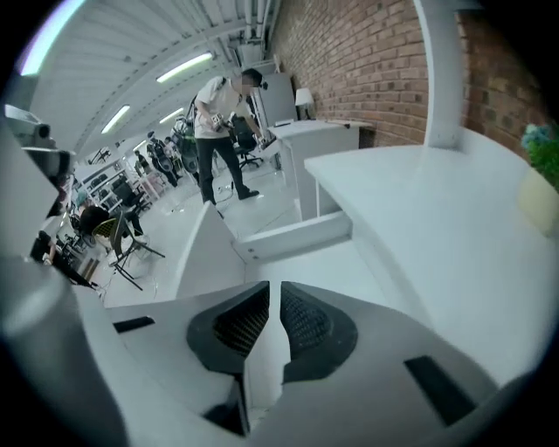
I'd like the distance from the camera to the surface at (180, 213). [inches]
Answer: approx. 84.8in
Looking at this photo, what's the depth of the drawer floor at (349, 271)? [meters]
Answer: approx. 0.258m
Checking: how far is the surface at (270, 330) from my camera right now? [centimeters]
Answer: approx. 22.1cm
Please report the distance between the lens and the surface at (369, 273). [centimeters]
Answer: approx. 23.7cm
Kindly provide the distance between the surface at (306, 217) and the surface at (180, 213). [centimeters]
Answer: approx. 230.5cm
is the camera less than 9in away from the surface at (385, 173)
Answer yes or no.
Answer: yes
